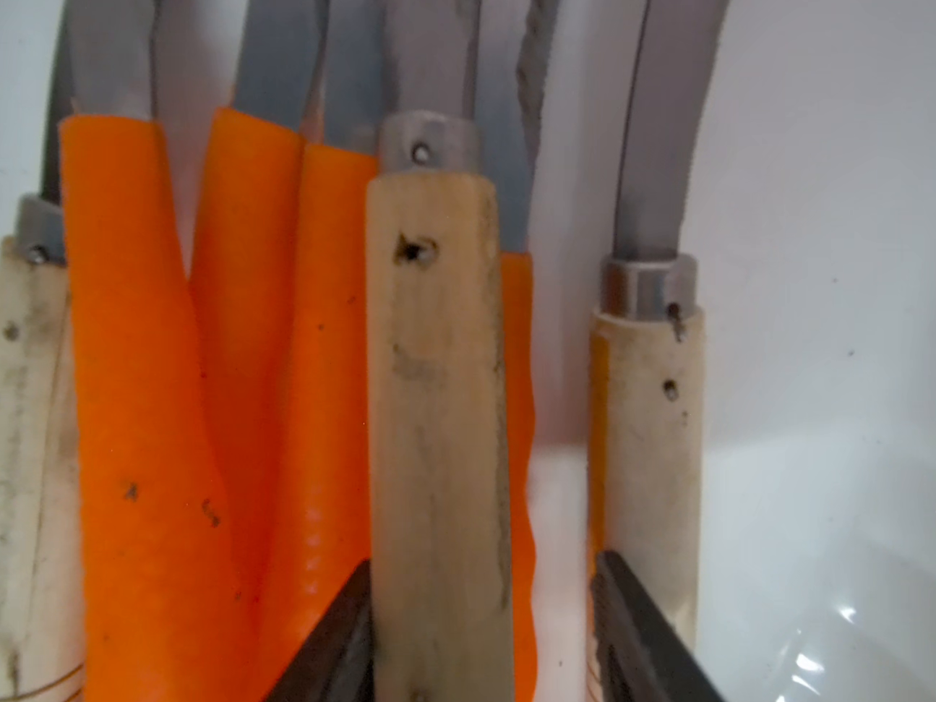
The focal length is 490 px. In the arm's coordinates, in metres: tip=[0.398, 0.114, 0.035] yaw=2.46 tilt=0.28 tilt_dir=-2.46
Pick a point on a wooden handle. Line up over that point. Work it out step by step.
Wooden handle: at (436, 379)
Going straight down, the gripper lands at: (495, 590)
Error right in the picture ≈ -0.009 m
Error up in the picture ≈ 0.046 m
Picture right, in the arm's axes = (cos(yaw), sin(yaw)) = (cos(2.46), sin(2.46)) = (-0.777, 0.630)
Picture up, in the arm's axes = (-sin(yaw), cos(yaw)) = (-0.630, -0.777)
Move = error right × picture right + error up × picture up = -0.009 × (-0.777, 0.630) + 0.046 × (-0.630, -0.777) = (-0.022, -0.041) m
Goal = tip + move = (0.398, 0.114) + (-0.022, -0.041) = (0.376, 0.073) m
Length of the move = √((-0.022)² + (-0.041)²) = 0.047 m
Lined up to begin with (within 0.02 m)? 0.047 ≥ 0.02, so no
